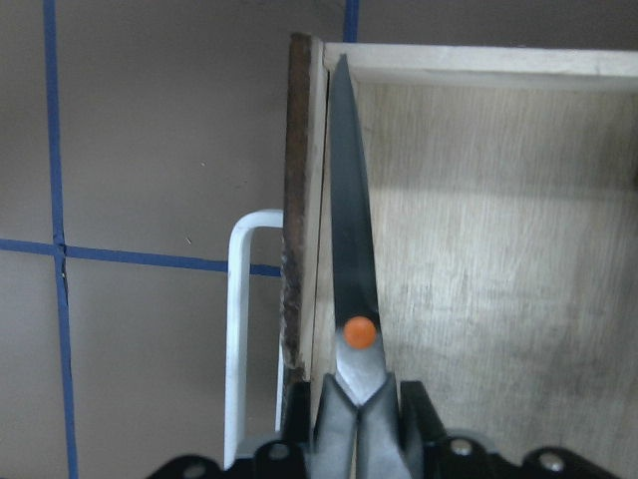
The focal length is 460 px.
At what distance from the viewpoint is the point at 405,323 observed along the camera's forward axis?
0.261m

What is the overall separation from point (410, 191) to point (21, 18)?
34.9 centimetres

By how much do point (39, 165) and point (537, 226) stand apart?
1.272 ft

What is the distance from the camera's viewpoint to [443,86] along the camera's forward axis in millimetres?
234

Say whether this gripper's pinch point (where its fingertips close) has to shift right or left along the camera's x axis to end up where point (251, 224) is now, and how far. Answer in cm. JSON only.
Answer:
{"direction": "left", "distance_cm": 4.6}

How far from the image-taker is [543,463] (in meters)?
0.102

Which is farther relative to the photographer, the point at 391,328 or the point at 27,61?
the point at 27,61

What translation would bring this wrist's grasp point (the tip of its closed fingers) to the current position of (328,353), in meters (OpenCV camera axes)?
(-0.008, 0.001, 0.078)

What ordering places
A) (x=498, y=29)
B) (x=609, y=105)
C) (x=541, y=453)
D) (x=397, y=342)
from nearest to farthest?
(x=541, y=453) < (x=609, y=105) < (x=397, y=342) < (x=498, y=29)

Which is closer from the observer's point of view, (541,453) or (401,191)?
(541,453)

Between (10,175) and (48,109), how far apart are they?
0.068 m

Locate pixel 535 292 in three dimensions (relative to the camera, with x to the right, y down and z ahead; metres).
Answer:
(0.114, 0.028, 0.247)

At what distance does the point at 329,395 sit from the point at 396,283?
0.419ft

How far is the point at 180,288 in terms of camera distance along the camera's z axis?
401 millimetres

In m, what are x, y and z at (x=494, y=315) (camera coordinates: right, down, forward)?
(0.095, 0.041, 0.252)

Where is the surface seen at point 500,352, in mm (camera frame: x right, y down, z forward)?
(99, 62, 256)

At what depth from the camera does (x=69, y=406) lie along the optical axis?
1.431ft

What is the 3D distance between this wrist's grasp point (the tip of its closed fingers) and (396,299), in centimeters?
10.7

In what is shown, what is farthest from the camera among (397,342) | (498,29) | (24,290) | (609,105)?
(24,290)

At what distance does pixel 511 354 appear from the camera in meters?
0.255

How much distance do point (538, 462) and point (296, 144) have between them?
135 millimetres

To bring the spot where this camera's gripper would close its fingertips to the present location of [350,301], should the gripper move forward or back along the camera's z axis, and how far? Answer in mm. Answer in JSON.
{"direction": "back", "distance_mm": 24}

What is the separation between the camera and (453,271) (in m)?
0.251

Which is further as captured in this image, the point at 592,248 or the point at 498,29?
the point at 498,29

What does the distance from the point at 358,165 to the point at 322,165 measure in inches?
3.27

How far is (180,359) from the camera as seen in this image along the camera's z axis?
41.4 cm

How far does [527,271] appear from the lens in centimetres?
24.5
